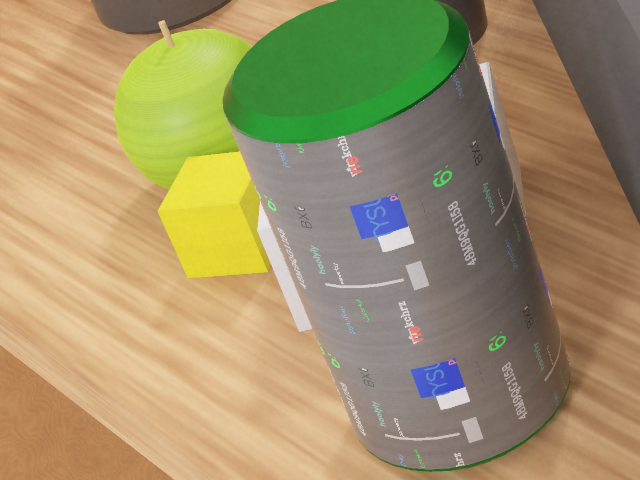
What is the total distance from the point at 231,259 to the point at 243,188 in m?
0.027

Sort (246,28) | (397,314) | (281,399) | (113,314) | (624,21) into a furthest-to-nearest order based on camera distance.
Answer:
(246,28)
(113,314)
(281,399)
(397,314)
(624,21)

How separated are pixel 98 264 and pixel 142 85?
0.224 feet

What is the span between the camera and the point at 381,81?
41.5 centimetres

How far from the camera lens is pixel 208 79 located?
603mm

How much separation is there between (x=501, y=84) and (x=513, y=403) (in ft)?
0.661

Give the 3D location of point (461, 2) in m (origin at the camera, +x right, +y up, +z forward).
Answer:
(0.054, 0.091, 0.654)

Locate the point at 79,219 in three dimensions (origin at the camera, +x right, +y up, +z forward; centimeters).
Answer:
(-9.2, 0.8, 65.5)

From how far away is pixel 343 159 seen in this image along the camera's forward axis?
41.4 cm

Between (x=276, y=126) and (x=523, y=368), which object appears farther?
(x=523, y=368)

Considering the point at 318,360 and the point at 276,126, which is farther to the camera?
the point at 318,360

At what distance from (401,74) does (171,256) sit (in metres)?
0.217

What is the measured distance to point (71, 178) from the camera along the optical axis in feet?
2.241

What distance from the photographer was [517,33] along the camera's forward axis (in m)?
0.664

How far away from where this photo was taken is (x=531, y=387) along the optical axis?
46.7cm

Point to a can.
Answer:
(402, 228)

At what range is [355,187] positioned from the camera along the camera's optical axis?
0.419m

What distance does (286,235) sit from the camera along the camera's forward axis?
1.452 feet
